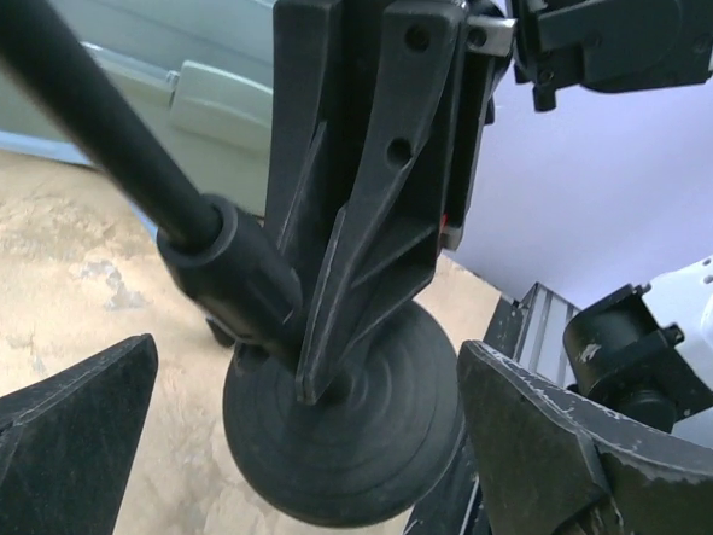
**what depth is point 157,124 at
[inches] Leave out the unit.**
17.3

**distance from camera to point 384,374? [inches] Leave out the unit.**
8.7

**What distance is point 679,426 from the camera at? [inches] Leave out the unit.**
21.5

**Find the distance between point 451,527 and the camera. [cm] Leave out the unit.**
34.9

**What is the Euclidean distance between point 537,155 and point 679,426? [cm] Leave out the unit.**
32.7

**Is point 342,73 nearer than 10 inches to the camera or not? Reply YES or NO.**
YES.

